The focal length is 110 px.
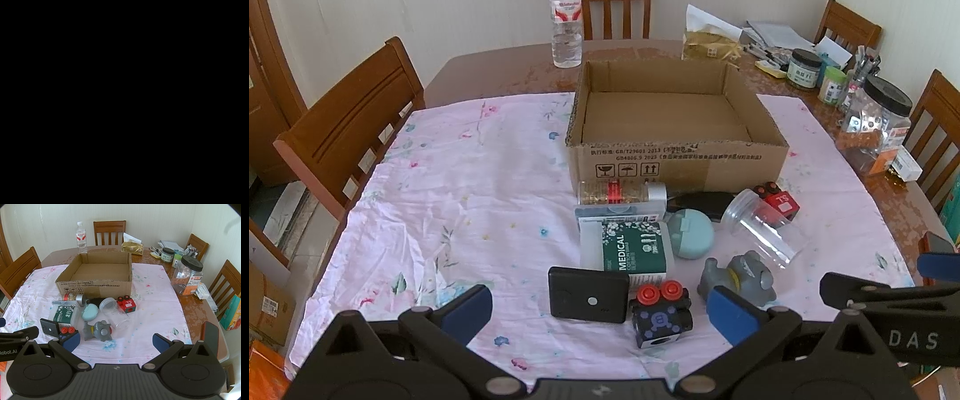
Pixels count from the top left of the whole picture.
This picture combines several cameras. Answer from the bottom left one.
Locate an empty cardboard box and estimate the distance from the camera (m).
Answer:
(96, 288), 0.338 m

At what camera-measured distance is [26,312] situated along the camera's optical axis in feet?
1.089

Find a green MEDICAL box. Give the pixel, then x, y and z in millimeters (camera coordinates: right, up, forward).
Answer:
(64,315), at (-145, -21, 285)

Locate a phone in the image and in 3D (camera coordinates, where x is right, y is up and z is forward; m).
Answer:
[211,336], at (0.309, -0.096, 0.261)

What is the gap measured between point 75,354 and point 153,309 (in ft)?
0.879

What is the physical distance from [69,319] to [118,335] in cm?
13.6

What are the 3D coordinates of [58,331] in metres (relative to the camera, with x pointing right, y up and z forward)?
(-0.158, -0.063, 0.269)

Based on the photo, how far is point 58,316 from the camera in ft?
0.920

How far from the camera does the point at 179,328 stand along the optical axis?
30.1cm

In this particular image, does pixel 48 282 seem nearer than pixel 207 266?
Yes

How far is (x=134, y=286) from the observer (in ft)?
1.377

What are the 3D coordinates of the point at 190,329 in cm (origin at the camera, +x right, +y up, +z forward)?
(23.7, -7.0, 29.8)

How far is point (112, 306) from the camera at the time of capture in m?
0.309

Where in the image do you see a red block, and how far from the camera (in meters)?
(127, 304), 0.328 meters

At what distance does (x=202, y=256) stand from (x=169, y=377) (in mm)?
1429

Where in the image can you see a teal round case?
(89, 312)

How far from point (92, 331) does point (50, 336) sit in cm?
14.2

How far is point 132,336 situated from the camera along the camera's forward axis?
289mm

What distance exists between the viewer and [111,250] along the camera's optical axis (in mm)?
667

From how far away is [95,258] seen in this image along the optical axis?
503 mm

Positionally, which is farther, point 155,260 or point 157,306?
point 155,260

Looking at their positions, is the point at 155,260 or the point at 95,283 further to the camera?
the point at 155,260

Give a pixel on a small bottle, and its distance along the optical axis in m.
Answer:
(70, 297), 0.328 m
